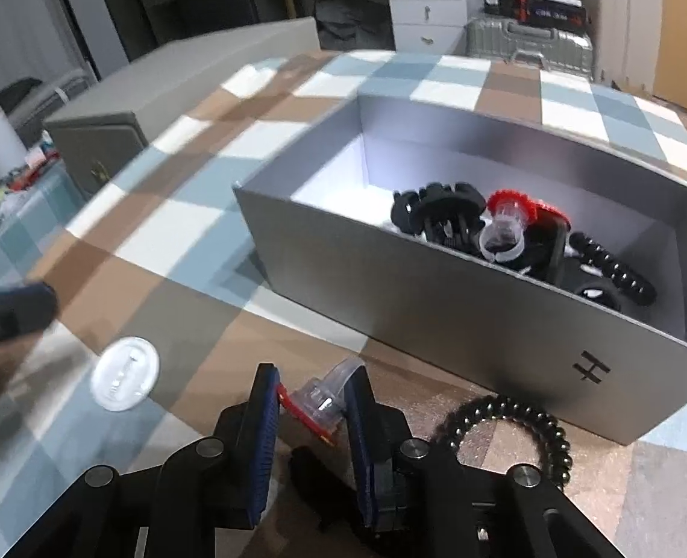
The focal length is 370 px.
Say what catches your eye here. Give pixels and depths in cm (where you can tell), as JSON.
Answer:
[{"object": "black beaded bracelet", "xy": [514, 434]}, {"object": "grey box", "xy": [484, 320], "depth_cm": 11.0}, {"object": "checked worktop", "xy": [194, 223], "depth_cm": 23.4}, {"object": "black clip", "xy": [327, 489], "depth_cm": 11.3}, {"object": "clear clip", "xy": [502, 238]}, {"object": "white round disc", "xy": [124, 372], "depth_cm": 16.1}]

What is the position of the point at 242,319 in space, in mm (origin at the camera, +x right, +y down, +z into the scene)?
(-49, 20, 176)

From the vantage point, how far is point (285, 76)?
405mm

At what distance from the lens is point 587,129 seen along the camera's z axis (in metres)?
0.259

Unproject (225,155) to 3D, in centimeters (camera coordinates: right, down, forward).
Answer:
(-9.9, -10.5, 29.3)

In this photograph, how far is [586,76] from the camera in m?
0.947

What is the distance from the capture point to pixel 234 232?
22.1 centimetres

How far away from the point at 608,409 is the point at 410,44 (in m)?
1.703

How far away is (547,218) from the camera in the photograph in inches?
5.65

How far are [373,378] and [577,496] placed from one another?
0.319ft

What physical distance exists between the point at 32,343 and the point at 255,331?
0.548ft

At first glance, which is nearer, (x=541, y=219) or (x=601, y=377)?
(x=601, y=377)

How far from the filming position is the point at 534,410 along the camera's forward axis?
120 mm

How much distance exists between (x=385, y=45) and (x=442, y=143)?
5.703ft

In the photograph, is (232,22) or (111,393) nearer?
(111,393)

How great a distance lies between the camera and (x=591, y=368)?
0.307 feet

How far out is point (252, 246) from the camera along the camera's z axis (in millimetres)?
210

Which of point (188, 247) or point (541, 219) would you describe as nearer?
point (541, 219)
